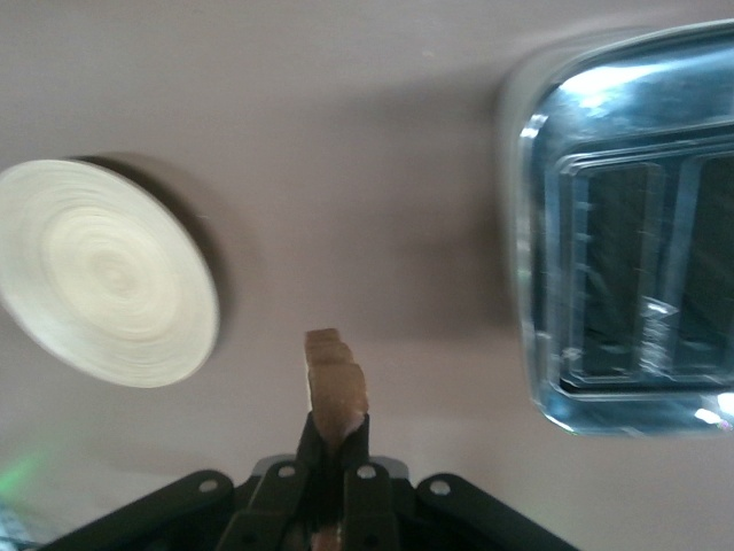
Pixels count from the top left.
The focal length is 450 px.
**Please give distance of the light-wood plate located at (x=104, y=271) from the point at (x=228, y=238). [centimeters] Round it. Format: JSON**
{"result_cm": 18}

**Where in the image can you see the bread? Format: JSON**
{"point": [335, 385]}

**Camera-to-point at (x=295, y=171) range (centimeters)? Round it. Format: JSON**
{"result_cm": 46}

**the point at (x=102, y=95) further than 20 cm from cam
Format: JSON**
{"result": true}

